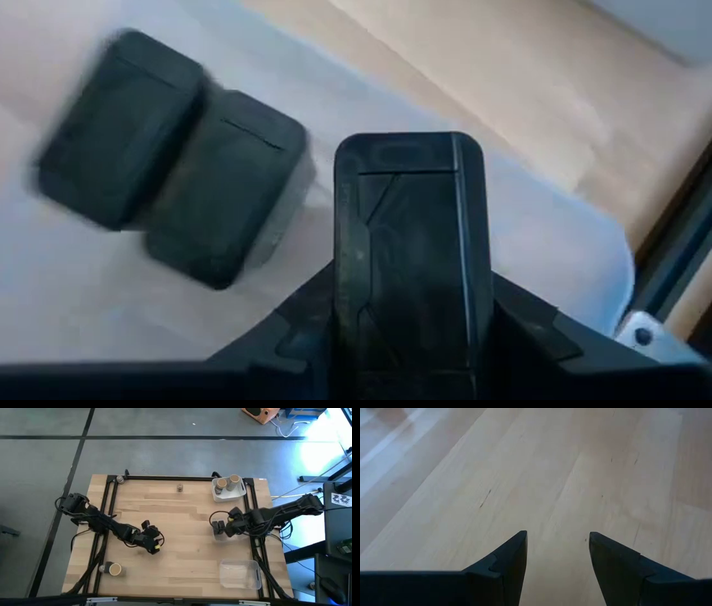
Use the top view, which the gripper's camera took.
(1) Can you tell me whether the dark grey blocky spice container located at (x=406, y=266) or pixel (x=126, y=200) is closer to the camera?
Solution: The dark grey blocky spice container located at (x=406, y=266).
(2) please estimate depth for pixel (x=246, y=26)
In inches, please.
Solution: 8.6 inches or so.
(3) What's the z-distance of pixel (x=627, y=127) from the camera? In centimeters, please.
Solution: That's 22.6 centimeters.
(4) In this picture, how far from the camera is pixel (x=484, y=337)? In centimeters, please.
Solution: It's 7.6 centimeters away.
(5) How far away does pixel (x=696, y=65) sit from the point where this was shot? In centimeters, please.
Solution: Somewhere near 23.1 centimeters.
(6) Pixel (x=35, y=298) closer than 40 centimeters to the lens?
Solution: yes
